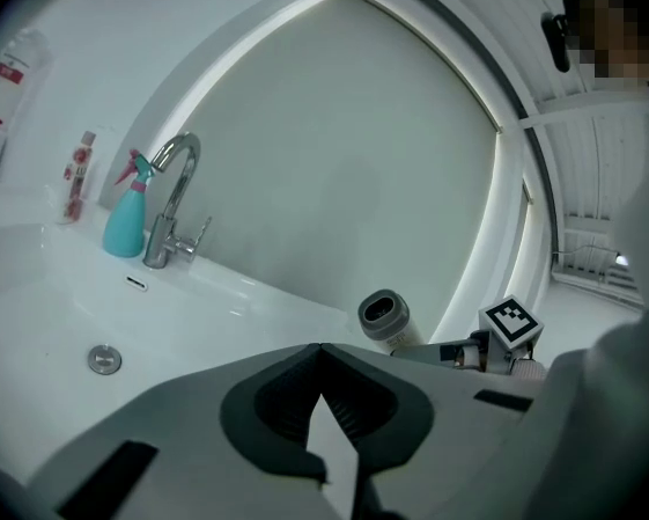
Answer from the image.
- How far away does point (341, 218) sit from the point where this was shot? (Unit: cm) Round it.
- 59 centimetres
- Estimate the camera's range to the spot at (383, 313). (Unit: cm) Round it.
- 22 centimetres
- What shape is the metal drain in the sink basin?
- Round, like a disc
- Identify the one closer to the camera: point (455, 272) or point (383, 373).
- Point (383, 373)
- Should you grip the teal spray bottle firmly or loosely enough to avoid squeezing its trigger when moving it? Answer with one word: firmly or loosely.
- Loosely
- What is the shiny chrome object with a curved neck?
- It is a faucet mounted on the sink.
